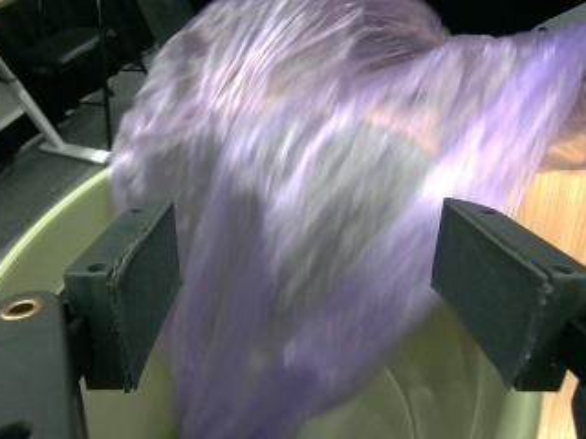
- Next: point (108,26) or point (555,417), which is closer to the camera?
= point (555,417)
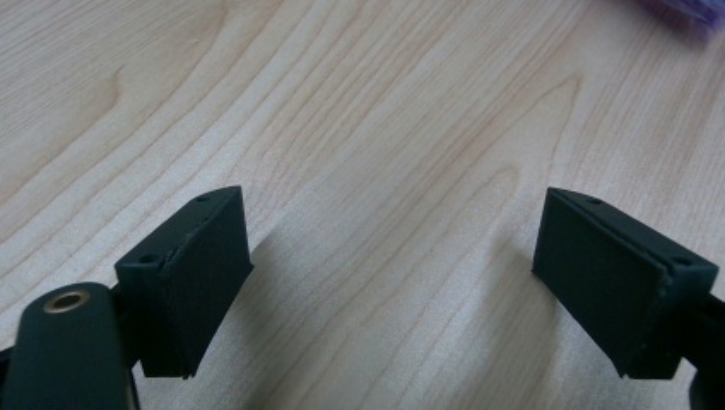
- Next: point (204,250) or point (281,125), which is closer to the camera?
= point (204,250)
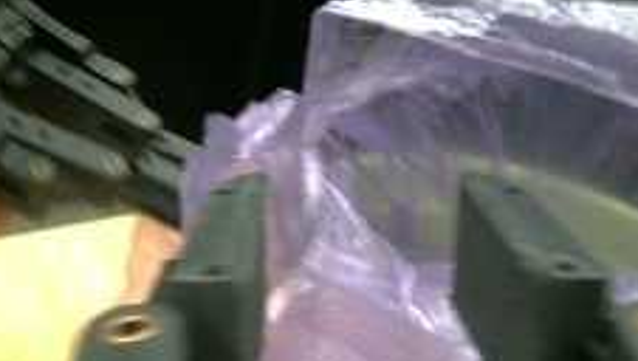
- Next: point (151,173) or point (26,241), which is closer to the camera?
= point (151,173)
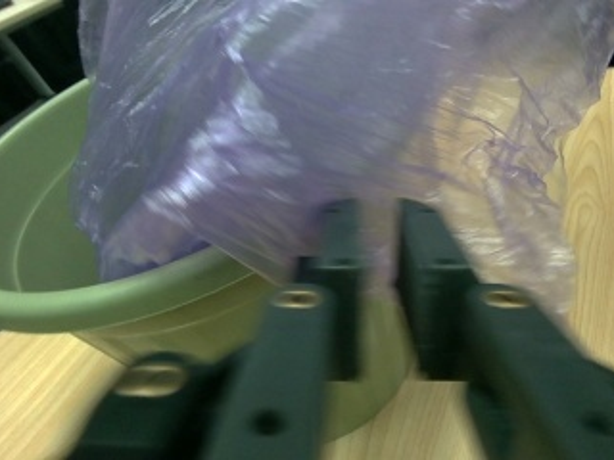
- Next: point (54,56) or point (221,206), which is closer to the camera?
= point (221,206)
